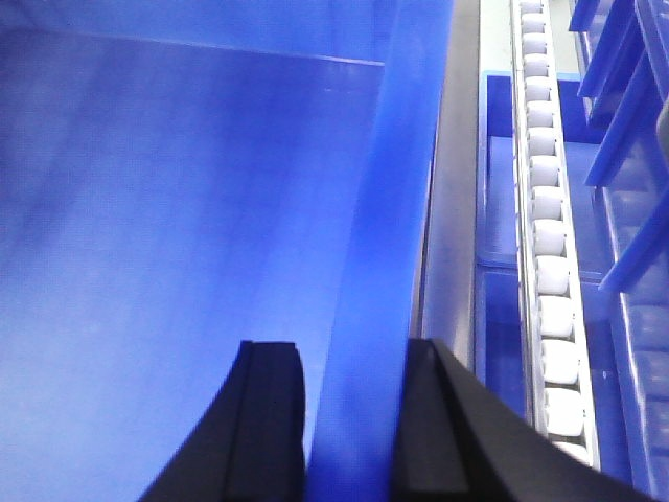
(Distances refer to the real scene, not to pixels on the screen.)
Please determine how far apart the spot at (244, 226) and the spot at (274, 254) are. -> Roughly 25 millimetres in a straight line.
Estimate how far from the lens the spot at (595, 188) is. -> Roughly 531 millimetres.
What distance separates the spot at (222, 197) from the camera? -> It's 304 millimetres away.
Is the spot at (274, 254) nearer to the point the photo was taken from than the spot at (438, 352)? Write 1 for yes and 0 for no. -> 0
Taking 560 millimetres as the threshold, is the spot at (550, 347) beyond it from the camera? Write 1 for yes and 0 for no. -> 0
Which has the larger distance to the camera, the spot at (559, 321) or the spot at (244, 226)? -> It's the spot at (559, 321).
